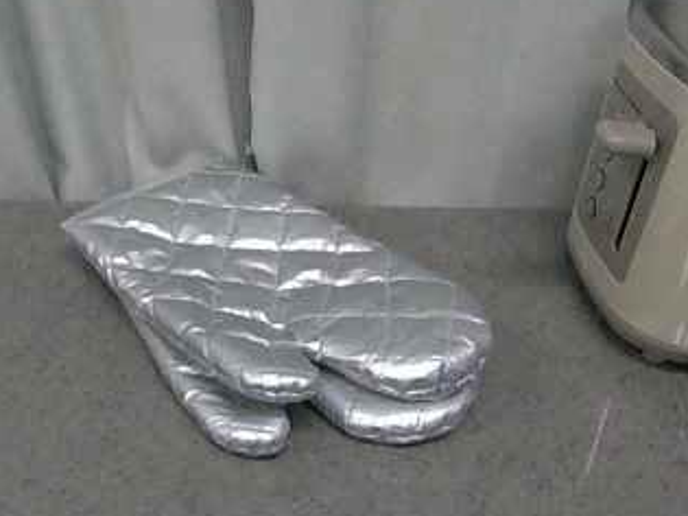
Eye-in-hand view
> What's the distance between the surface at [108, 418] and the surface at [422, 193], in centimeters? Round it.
About 32 cm.
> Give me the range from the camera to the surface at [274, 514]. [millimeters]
About 435 mm.
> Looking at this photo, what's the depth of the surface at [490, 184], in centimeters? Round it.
About 69 cm.
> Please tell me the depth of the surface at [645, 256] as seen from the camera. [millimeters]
About 529 mm.
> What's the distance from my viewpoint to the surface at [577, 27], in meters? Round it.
About 0.61 m.
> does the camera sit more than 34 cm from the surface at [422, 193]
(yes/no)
Yes.
